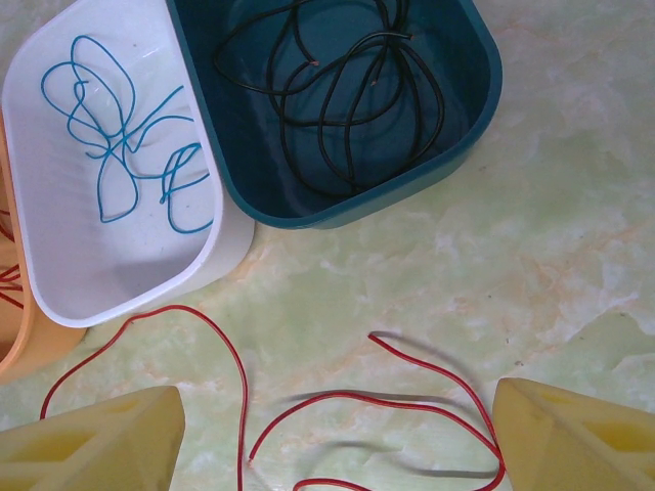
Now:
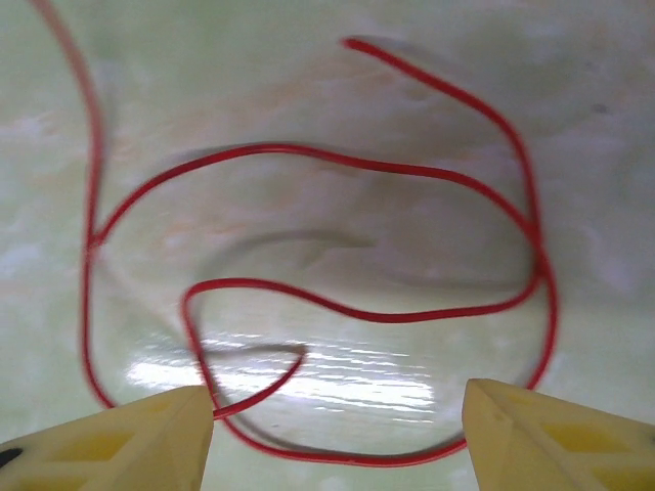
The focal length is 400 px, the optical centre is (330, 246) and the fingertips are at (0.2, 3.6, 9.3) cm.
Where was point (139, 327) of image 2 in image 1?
out of view
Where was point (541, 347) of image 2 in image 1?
out of view
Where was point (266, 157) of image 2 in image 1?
[334, 399]
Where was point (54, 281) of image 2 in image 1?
[221, 475]
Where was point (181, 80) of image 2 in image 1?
[287, 358]
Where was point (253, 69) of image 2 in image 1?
[324, 350]
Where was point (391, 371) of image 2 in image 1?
out of view
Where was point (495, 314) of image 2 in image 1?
out of view
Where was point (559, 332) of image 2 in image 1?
out of view
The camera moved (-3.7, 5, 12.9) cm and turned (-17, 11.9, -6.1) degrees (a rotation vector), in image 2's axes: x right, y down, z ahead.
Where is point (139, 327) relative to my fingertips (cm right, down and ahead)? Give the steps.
In image 1: out of view, so can't triangulate
Depth ≈ 16.0 cm
Right of the camera = (x − centre x) × depth / focal length = (139 − 330) × 16.0 / 400 = -7.6 cm
Down from the camera = (y − centre y) × depth / focal length = (327 − 246) × 16.0 / 400 = 3.2 cm
Offset = (right, down, depth) − fingertips = (-7.6, 3.2, 16.0) − (0.2, 3.6, 9.3) = (-7.8, -0.4, 6.7) cm
Would the fingertips close on that exact spot? no
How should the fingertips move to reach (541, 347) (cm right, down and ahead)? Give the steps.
In image 1: out of view, so can't triangulate
Depth ≈ 14.5 cm
Right of the camera ≈ 7.8 cm
Down from the camera ≈ 3.7 cm
Offset = (right, down, depth) − fingertips = (7.8, 3.7, 14.5) − (0.2, 3.6, 9.3) = (7.6, 0.1, 5.2) cm
Would the fingertips close on that exact spot? no
